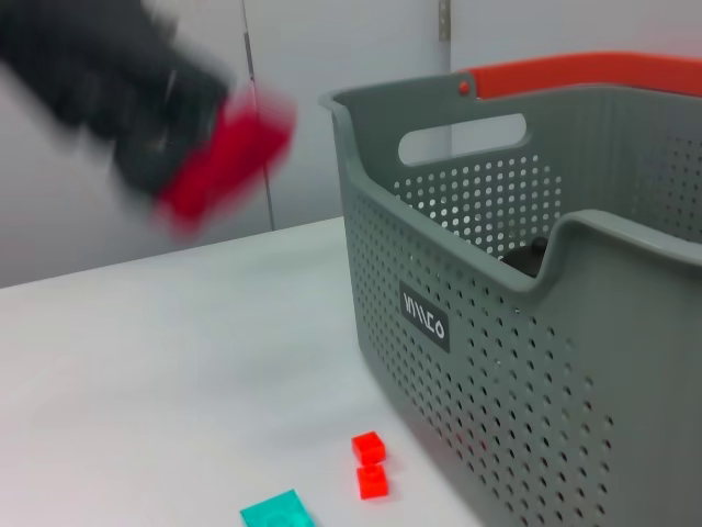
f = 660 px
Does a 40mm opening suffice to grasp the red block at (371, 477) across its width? yes
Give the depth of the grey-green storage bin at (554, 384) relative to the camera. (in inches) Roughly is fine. 10in
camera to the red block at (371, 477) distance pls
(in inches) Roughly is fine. 15in
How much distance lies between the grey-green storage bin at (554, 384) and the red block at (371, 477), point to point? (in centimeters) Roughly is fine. 16cm
